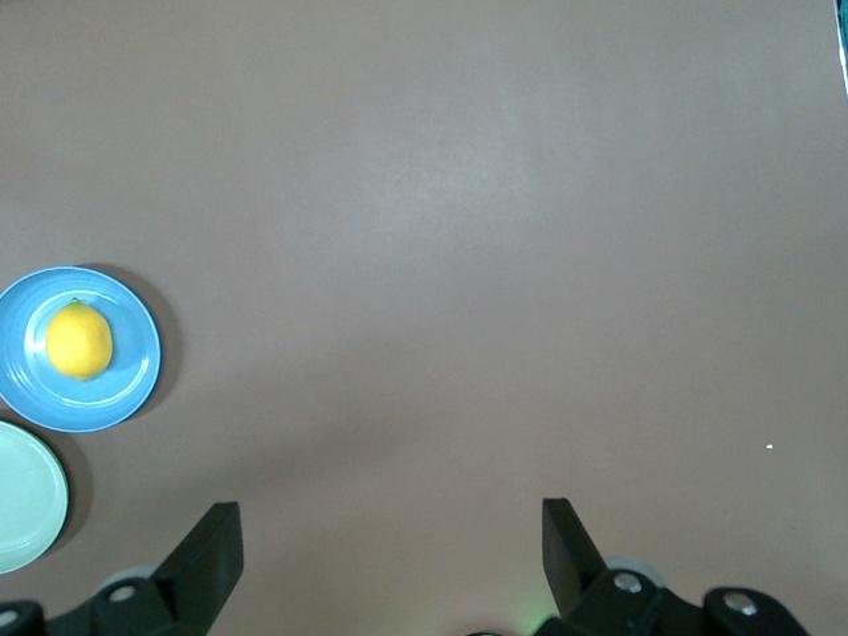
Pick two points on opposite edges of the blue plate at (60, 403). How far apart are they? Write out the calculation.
Actual size ≈ 19.5 cm
Edge pixels: (80, 268), (80, 431)
Apparent size = 431 − 268 = 163 px
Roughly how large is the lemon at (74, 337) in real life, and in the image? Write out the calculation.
Actual size ≈ 7.7 cm
Edge pixels: (53, 316), (104, 367)
Apparent size = √((104 − 53)² + (367 − 316)²) = 72 px
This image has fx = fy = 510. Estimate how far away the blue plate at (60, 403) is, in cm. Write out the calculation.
Depth = focal length × actual size / apparent size = 510 × 19.5 / 163 = 61.0 cm
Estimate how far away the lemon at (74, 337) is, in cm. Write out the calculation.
Depth = focal length × actual size / apparent size = 510 × 7.7 / 72 = 54.5 cm
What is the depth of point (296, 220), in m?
0.62
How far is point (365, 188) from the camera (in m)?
0.62
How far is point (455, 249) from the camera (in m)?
0.64
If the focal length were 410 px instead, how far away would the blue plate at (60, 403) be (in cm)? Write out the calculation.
Depth = focal length × actual size / apparent size = 410 × 19.5 / 163 = 49.0 cm
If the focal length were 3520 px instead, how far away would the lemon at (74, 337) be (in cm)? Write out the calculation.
Depth = focal length × actual size / apparent size = 3520 × 7.7 / 72 = 376.4 cm
